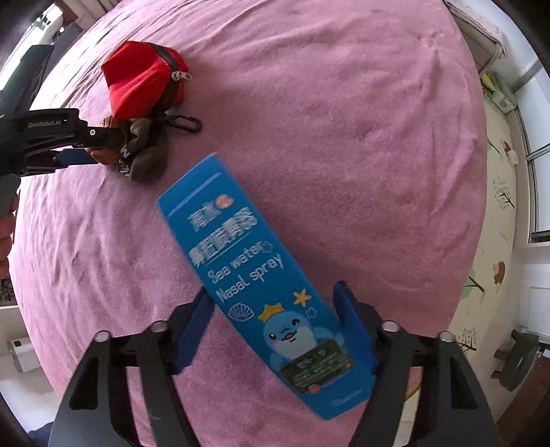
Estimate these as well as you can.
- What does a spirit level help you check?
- It helps you check whether a surface is perfectly horizontal or vertical.
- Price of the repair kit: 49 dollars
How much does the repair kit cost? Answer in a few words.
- 49 dollars
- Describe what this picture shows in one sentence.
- A box lies on a wrinkled pink cloth between the black jaws of a gripper, with a small red zippered item near another gripper at the upper left.
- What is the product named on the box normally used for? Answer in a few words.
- Spraying into the nose
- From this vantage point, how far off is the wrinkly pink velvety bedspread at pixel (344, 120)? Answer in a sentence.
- The camera depth at the wrinkly pink velvety bedspread at pixel (344, 120) is 148 mm.
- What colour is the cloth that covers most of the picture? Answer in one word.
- Pink
